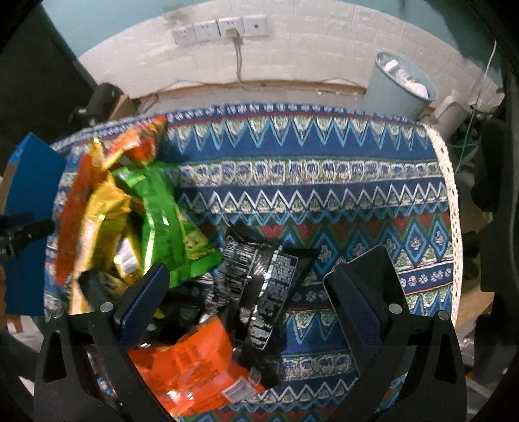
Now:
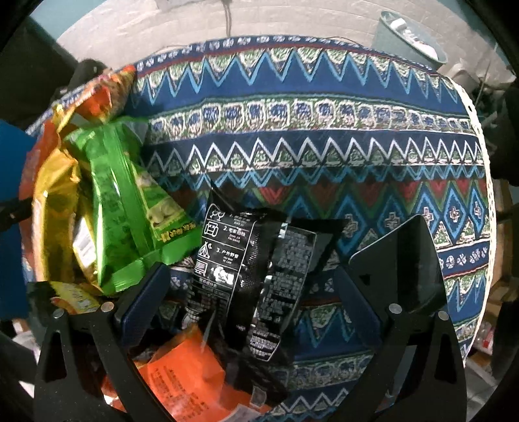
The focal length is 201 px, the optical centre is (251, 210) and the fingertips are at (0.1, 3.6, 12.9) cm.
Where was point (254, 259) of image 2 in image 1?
[256, 273]
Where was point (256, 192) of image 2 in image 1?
[259, 229]
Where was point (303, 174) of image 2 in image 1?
[292, 217]
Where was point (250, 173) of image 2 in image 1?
[255, 215]
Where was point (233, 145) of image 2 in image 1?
[243, 194]
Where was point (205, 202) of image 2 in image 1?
[222, 234]
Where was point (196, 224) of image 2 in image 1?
[215, 249]
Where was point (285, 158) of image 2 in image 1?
[280, 205]
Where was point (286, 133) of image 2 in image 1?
[282, 187]
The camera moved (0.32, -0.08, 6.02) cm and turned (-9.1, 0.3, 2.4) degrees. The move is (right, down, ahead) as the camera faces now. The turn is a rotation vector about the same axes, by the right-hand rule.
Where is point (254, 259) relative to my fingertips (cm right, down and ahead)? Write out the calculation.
In image 1: (256, 273)
Lens distortion: too large to triangulate
Estimated depth ≈ 10.3 cm
Right of the camera = (x - centre x) · depth / focal length = (254 - 251) · 10.3 / 201 = 0.2 cm
Down from the camera = (y - centre y) · depth / focal length = (259 - 210) · 10.3 / 201 = 2.5 cm
From the fingertips = (right, down, depth) - fingertips = (0.2, 2.5, 10.3) - (0.1, 3.6, 12.9) = (0.1, -1.1, -2.6) cm
Would closing now pinch that exact spot? maybe
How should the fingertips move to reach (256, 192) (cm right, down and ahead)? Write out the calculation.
In image 1: (259, 229)
Lens distortion: small
Corrected for the turn = (259, 229) rotated by (9.1, -0.3, -2.4) degrees = (258, 197)
Disparity in y = 197 - 192 = 5 px, too small to triangulate
Estimated depth ≈ 14.0 cm
Right of the camera = (x - centre x) · depth / focal length = (256 - 251) · 14.0 / 201 = 0.3 cm
Down from the camera = (y - centre y) · depth / focal length = (192 - 210) · 14.0 / 201 = -1.3 cm
From the fingertips = (right, down, depth) - fingertips = (0.3, -1.3, 14.0) - (0.1, 3.6, 12.9) = (0.2, -4.9, 1.1) cm
Would closing now pinch that exact spot? no
